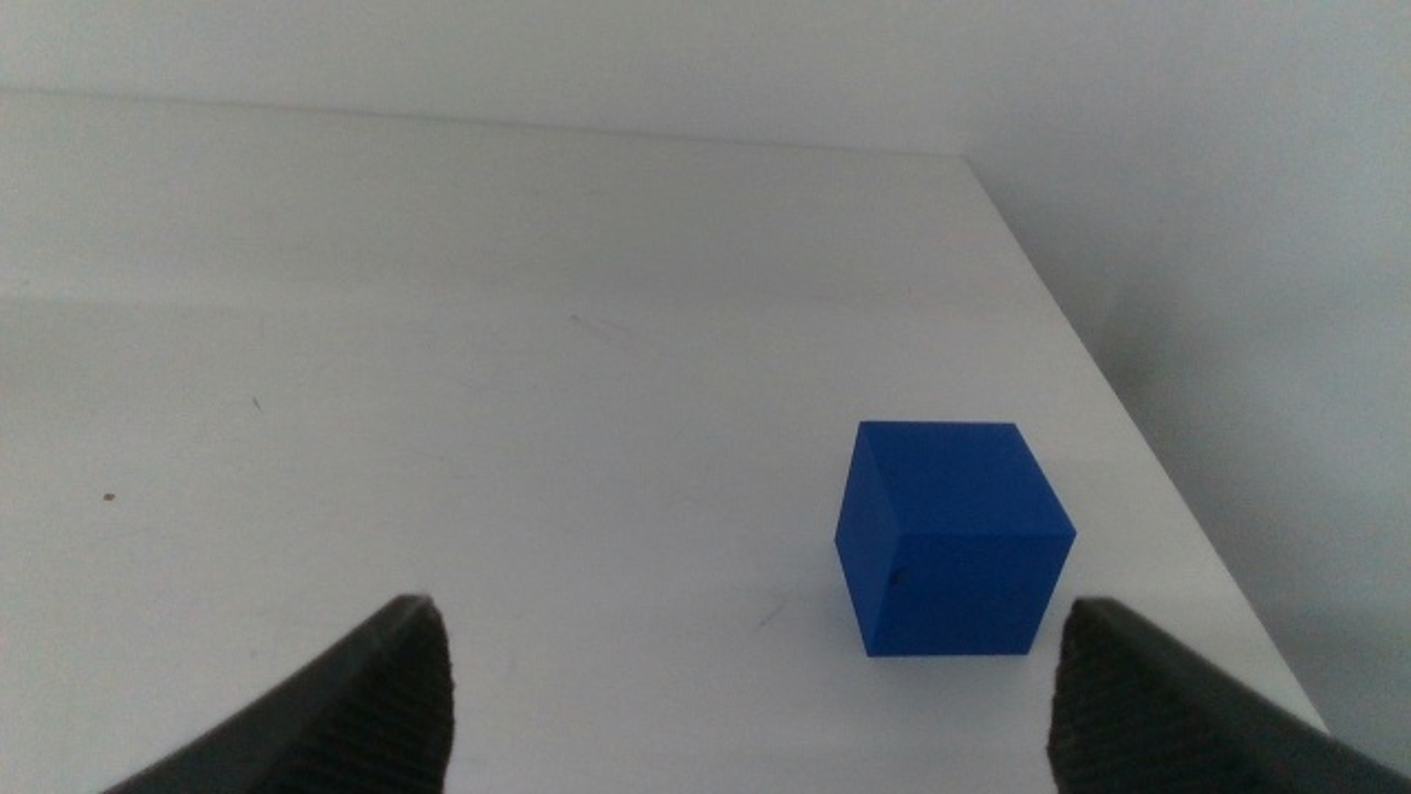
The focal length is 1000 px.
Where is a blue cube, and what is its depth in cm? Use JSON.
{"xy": [953, 541], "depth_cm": 27.2}
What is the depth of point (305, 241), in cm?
47.1
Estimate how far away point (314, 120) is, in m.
0.586
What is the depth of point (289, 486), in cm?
33.8
